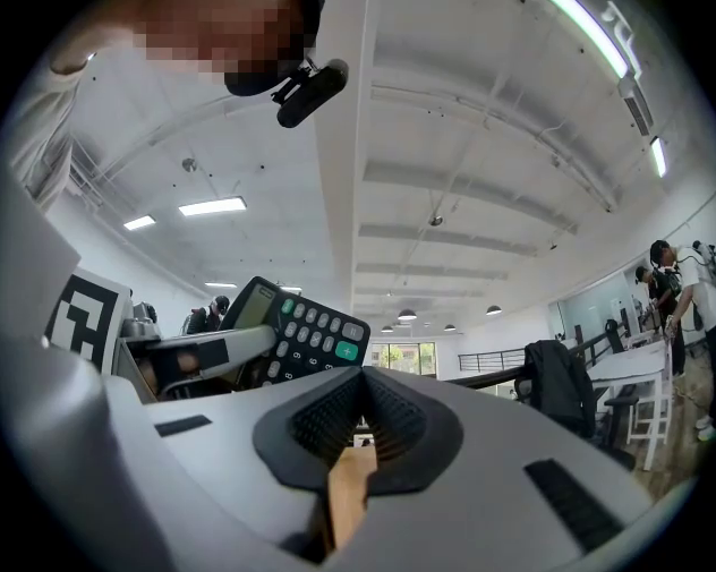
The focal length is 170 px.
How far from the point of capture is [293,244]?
13.612ft

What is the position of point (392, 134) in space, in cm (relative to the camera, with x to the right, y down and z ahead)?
(43.9, -195.6, 175.3)

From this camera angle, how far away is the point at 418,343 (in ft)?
24.130

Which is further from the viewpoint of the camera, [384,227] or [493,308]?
[493,308]

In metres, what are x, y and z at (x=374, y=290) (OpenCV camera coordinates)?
(0.578, 0.161, 5.992)

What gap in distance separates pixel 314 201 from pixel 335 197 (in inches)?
86.17

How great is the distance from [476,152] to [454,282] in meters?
4.382

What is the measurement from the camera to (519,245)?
3.638 metres

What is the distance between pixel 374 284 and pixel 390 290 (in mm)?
577

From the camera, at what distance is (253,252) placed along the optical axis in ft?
14.596

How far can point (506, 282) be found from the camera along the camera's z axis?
487.5cm

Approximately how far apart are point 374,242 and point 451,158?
7.914ft

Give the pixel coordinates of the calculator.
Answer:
[304,330]

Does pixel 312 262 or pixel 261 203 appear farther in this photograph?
pixel 312 262

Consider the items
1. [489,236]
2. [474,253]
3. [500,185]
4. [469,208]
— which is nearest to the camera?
[500,185]

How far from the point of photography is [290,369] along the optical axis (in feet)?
0.529

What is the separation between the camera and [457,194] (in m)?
2.336

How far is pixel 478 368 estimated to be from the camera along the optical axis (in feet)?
19.476
